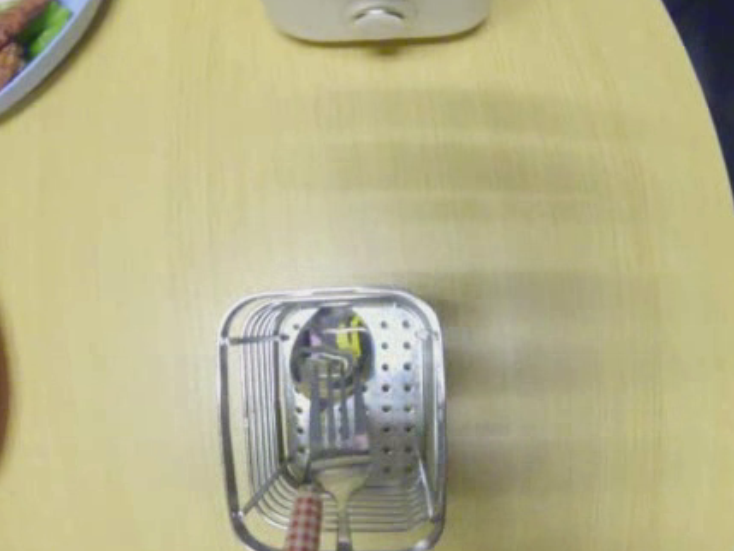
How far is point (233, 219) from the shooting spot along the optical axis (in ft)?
0.995

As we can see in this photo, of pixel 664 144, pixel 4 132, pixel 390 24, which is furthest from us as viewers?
pixel 4 132

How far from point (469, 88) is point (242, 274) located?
0.599 ft

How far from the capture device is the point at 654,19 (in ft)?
1.043

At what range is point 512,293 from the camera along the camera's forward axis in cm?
28.7

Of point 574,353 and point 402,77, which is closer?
point 574,353

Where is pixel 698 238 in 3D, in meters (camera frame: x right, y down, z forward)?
(0.196, -0.035, 0.287)

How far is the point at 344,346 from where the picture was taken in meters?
0.274

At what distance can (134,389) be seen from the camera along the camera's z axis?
28.9cm

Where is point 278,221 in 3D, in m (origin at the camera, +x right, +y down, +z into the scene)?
(-0.048, -0.035, 0.302)

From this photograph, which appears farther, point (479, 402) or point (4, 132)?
point (4, 132)

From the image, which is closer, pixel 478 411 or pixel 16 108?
pixel 478 411

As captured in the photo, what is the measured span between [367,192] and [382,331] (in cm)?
8.8

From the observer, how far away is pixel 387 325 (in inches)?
10.99

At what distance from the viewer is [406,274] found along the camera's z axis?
0.292 m

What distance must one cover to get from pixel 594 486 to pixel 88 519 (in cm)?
30.4

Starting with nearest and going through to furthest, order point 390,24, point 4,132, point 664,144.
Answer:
point 390,24, point 664,144, point 4,132

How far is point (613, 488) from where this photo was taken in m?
0.263

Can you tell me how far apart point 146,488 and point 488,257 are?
244 millimetres

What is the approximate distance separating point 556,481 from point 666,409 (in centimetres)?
8.0

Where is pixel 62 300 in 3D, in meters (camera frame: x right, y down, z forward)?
(-0.185, 0.009, 0.302)

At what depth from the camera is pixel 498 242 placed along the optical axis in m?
0.293
